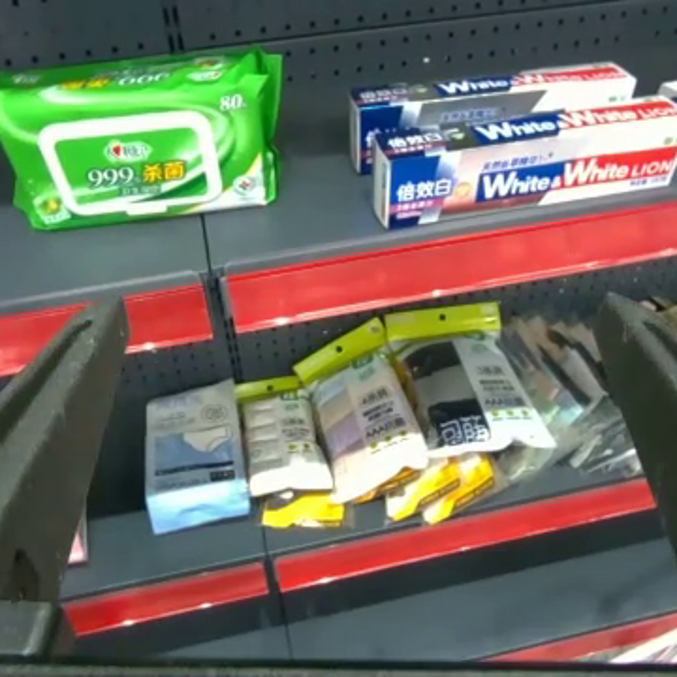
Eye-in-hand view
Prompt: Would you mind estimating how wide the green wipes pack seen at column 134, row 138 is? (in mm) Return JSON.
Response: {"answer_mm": 108}

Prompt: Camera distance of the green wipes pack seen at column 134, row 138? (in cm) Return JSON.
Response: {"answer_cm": 41.8}

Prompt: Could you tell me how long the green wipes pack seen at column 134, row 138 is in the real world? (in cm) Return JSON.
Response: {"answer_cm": 18.2}

